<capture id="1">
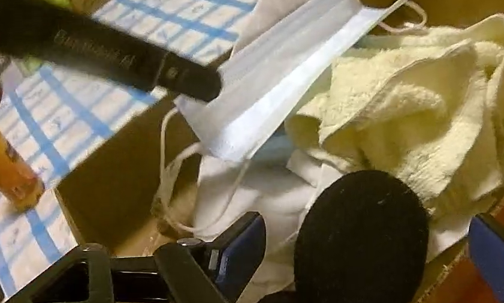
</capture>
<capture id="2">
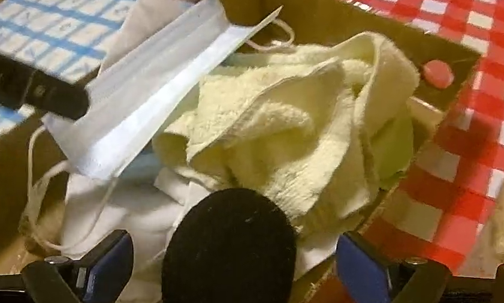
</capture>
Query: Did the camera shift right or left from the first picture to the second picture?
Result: right
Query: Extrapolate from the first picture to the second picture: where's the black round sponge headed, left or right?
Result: left
